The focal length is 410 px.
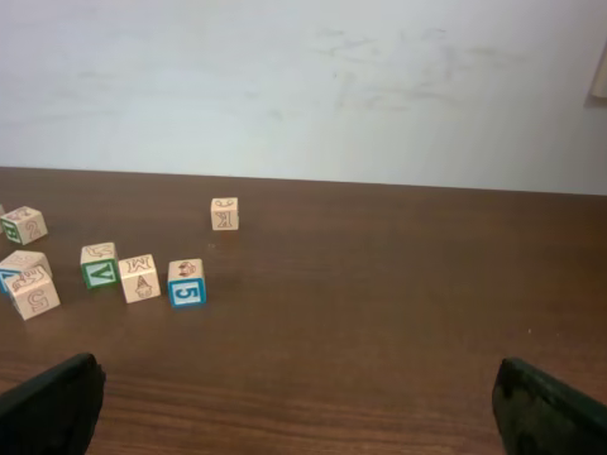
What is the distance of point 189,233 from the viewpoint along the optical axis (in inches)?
19.02

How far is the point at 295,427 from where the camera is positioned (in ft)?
0.887

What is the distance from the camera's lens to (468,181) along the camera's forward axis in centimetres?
61.4

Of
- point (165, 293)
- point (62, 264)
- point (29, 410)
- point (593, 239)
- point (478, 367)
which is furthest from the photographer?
point (593, 239)

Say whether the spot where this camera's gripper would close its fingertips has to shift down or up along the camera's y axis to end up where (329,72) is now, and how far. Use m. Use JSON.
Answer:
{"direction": "up", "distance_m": 0.242}

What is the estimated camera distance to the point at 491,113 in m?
0.562

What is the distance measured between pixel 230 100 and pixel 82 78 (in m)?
0.214

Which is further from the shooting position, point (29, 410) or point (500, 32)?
point (500, 32)

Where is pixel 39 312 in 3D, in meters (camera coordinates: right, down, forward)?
(-0.232, 0.075, 0.355)

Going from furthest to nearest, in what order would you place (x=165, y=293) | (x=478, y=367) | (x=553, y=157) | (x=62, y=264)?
(x=553, y=157), (x=62, y=264), (x=165, y=293), (x=478, y=367)

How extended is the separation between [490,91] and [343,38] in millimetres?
208

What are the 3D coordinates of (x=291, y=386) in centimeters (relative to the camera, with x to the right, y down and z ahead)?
(-0.9, 11.6, 29.9)

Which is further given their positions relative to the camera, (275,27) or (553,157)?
(553,157)

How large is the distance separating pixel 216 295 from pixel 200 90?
0.322m

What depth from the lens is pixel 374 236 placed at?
486mm

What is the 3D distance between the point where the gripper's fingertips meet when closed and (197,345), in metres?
0.256

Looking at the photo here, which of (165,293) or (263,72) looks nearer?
(165,293)

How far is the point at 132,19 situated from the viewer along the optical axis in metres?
0.531

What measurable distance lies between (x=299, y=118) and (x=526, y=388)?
21.07 inches

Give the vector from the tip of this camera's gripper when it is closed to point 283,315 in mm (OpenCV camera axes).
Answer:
(-16, 43, 269)

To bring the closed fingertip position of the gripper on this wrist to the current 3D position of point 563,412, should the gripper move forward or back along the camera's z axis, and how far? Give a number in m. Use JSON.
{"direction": "back", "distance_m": 0.023}

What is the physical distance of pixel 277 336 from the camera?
34.1cm

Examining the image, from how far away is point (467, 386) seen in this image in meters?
0.304

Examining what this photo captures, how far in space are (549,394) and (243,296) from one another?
0.327 metres

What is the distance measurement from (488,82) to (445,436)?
45.3 cm

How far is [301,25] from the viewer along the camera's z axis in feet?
1.709

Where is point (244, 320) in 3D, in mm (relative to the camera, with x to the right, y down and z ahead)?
(-51, 81, 358)
